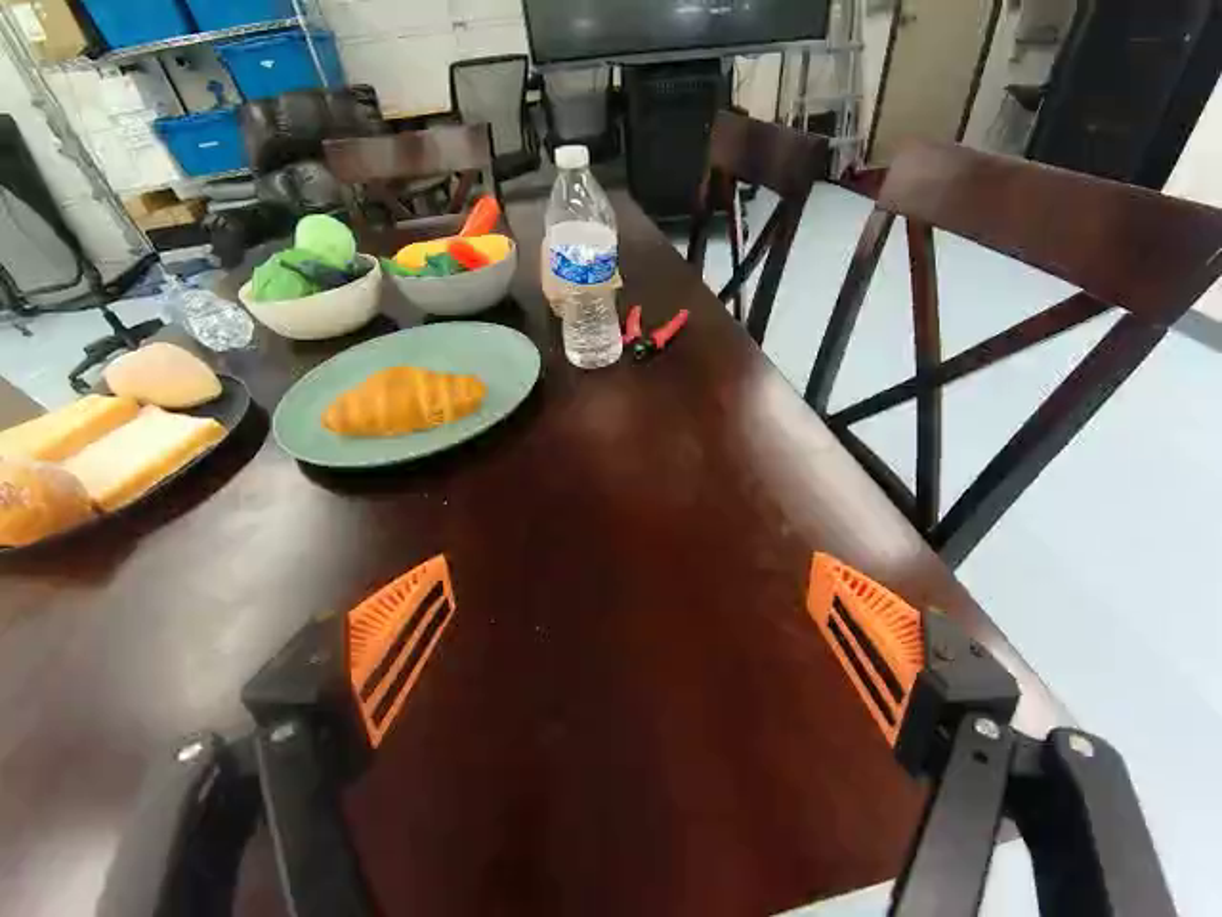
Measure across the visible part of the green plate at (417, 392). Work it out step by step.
Real span ≈ 24.8 cm
Edges: (276, 439), (539, 352)
Span in the image = √((539 - 276)² + (439 - 352)²) = 277 px
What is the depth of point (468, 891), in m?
0.183
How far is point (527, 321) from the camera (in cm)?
57.6
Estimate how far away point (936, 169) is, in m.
0.526
